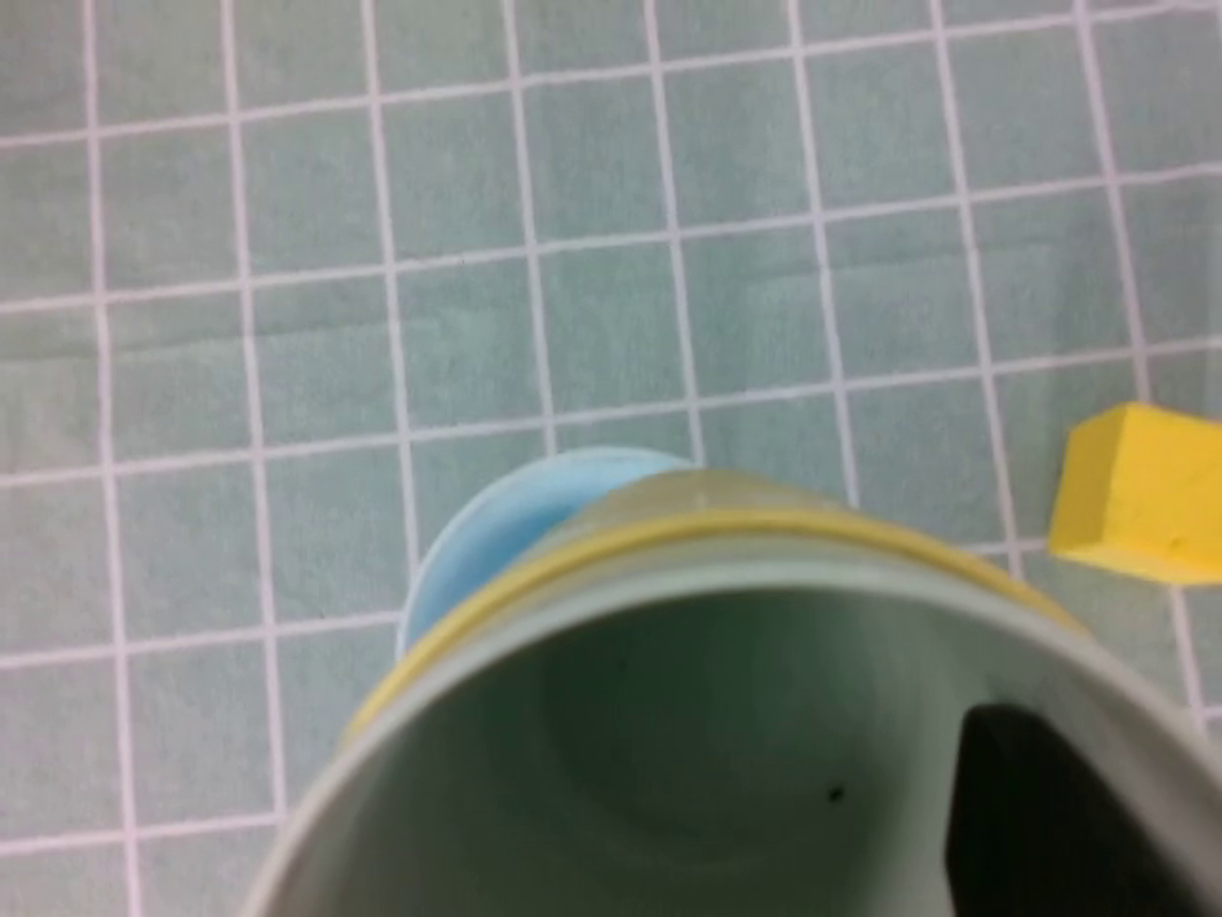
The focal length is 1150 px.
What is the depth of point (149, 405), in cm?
32.4
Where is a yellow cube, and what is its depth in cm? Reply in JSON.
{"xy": [1138, 501], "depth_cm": 28.5}
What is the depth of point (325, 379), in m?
0.324
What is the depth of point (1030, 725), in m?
0.107
